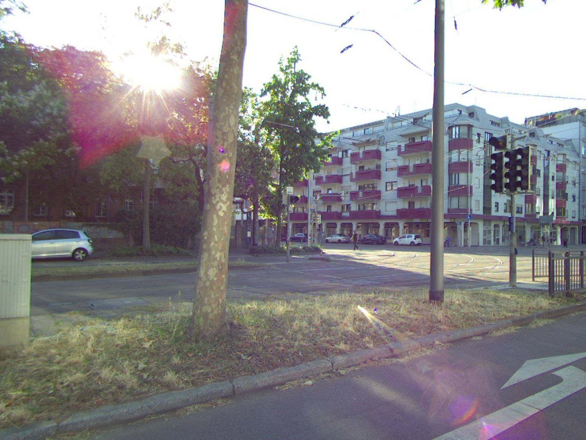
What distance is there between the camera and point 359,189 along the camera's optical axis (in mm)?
58041

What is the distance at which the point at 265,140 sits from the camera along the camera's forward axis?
87.2 ft

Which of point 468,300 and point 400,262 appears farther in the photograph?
point 400,262

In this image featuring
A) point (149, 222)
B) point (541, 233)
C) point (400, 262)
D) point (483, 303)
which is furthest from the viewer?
point (541, 233)

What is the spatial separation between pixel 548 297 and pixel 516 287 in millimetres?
1907

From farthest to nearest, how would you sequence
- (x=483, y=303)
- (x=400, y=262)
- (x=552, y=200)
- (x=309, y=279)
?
(x=552, y=200), (x=400, y=262), (x=309, y=279), (x=483, y=303)

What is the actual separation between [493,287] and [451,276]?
3661 millimetres

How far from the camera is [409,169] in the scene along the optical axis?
2056 inches

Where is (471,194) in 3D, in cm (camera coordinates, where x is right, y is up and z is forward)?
(2279, 311, 5062)

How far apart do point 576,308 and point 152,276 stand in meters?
11.0

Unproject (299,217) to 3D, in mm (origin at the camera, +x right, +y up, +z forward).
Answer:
(1111, 454, 69663)

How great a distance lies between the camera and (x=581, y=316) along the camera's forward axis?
271 inches

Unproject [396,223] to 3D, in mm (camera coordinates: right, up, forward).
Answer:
(15638, -411, 60094)

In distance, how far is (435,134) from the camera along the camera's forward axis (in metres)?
7.20

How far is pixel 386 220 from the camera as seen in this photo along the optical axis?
6130 cm

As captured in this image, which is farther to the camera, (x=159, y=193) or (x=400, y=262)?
(x=159, y=193)

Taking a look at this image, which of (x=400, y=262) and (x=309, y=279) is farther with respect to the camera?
(x=400, y=262)

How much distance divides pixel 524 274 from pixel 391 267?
15.6ft

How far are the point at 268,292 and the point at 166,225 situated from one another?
796 inches

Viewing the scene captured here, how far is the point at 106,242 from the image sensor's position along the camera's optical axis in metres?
25.5

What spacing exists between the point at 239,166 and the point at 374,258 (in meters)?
14.2

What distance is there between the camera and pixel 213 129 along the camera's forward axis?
456 centimetres

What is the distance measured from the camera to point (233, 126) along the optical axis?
4719 millimetres
